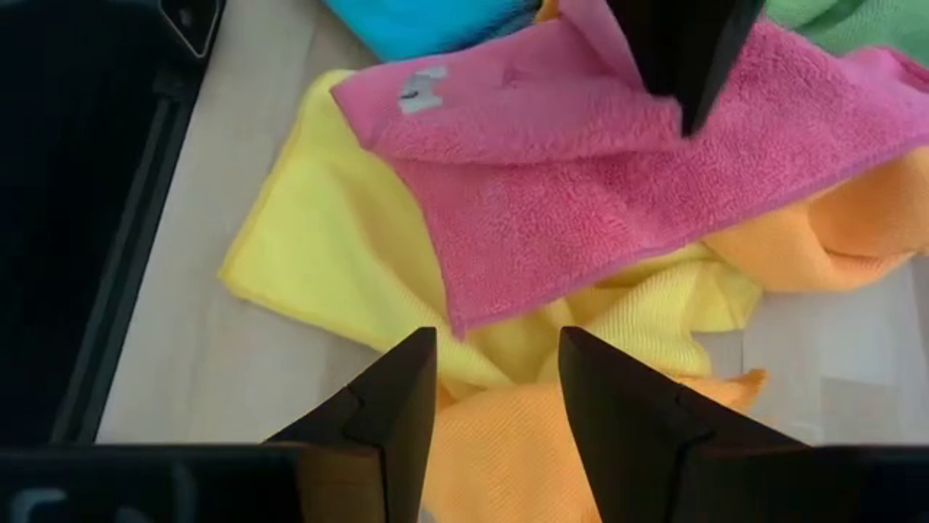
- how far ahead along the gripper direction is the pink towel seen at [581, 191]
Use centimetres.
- 10.3cm
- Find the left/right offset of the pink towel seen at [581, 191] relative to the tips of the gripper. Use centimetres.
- right 4.1cm
